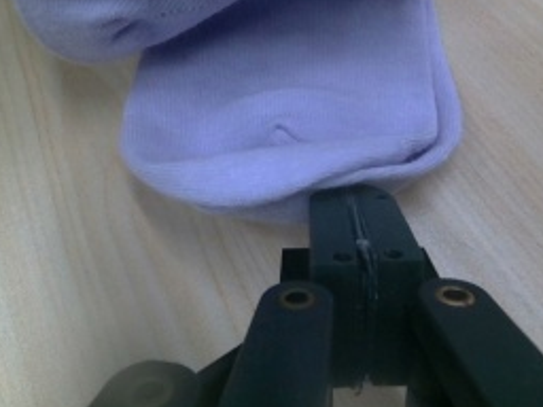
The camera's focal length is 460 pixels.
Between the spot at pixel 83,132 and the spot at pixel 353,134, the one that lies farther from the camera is the spot at pixel 83,132.
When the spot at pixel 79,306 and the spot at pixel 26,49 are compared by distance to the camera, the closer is the spot at pixel 79,306.
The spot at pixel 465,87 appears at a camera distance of 12 centimetres.
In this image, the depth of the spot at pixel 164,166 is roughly 10 centimetres.
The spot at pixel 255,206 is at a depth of 9 centimetres.
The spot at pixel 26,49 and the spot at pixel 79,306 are 9 centimetres apart.
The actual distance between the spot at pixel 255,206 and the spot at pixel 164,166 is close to 2 centimetres.
